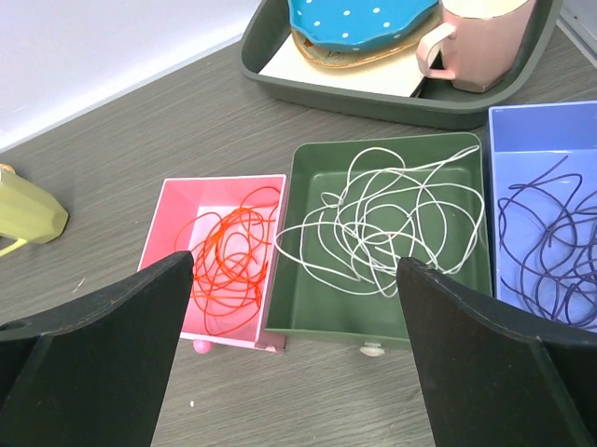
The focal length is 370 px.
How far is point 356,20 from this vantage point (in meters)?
0.434

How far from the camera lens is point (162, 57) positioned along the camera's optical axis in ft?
2.022

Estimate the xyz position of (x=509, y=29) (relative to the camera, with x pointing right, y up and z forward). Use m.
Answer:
(0.189, 0.175, 0.326)

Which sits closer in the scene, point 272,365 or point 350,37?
point 272,365

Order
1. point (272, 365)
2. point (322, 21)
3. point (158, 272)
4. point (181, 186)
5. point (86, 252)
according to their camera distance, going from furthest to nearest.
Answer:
point (86, 252), point (322, 21), point (181, 186), point (272, 365), point (158, 272)

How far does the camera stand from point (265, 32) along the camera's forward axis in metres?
0.503

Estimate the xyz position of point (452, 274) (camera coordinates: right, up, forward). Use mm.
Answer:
(145, -49, 346)

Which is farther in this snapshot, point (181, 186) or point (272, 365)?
point (181, 186)

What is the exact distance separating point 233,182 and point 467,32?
0.268 m

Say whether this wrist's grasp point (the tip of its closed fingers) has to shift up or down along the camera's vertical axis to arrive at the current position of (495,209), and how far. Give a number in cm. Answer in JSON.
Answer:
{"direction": "up", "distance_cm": 2.9}

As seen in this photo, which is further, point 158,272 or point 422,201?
point 422,201

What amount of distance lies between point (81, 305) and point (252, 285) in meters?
0.315

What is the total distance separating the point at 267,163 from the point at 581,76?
0.363 metres

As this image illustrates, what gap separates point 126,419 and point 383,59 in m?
0.440

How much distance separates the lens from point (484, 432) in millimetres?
83

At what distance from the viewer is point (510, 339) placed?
2.80 inches

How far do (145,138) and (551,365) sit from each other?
0.595 meters

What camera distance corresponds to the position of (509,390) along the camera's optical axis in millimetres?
71

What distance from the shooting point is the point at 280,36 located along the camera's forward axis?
51.7cm

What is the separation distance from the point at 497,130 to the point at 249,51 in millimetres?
323

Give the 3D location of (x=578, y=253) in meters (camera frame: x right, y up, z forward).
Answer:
(0.245, -0.027, 0.317)

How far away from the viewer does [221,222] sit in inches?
17.60

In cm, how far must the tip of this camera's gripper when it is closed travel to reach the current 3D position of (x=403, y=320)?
23.0

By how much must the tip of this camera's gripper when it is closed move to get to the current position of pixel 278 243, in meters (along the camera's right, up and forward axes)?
(-0.018, -0.001, 0.198)

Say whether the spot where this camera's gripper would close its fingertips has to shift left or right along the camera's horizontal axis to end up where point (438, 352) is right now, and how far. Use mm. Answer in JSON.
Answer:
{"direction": "right", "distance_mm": 44}

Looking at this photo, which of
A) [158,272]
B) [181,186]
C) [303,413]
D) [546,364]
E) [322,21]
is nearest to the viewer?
[546,364]

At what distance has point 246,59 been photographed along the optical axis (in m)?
0.477
